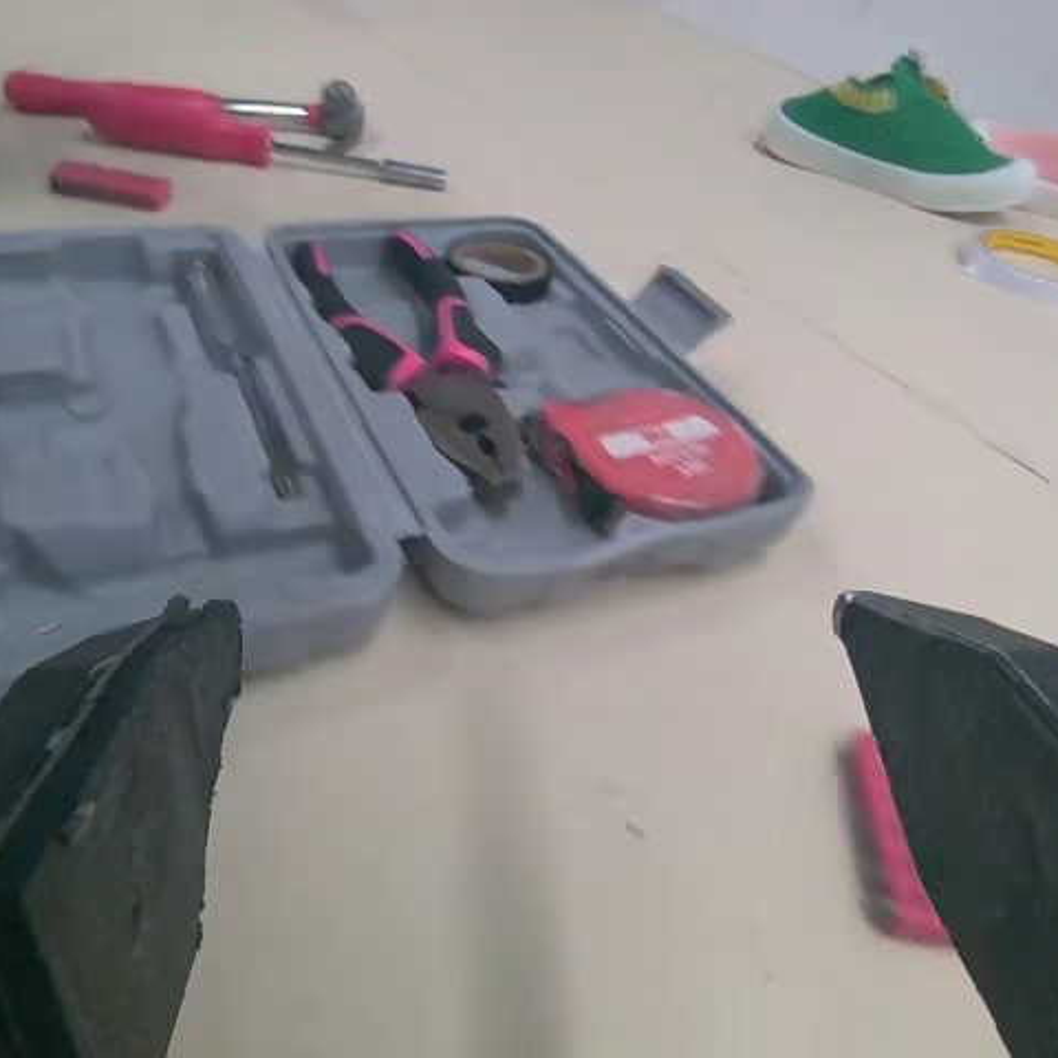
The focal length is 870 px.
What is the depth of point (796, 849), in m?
0.184
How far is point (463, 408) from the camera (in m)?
0.260
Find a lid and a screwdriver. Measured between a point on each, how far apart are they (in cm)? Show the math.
Lid: pixel (1045, 805), depth ≈ 6.5 cm
Screwdriver: pixel (144, 122), depth ≈ 39.9 cm
Difference in the image plane ≈ 28.9 cm
Depth difference = 39.9 − 6.5 = 33.4 cm
Straight-line distance = √(difference in the image plane² + depth difference²) = √(28.9² + 33.4²) = 44.2 cm
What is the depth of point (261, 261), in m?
0.307
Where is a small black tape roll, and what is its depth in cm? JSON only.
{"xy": [512, 265], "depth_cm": 35.1}
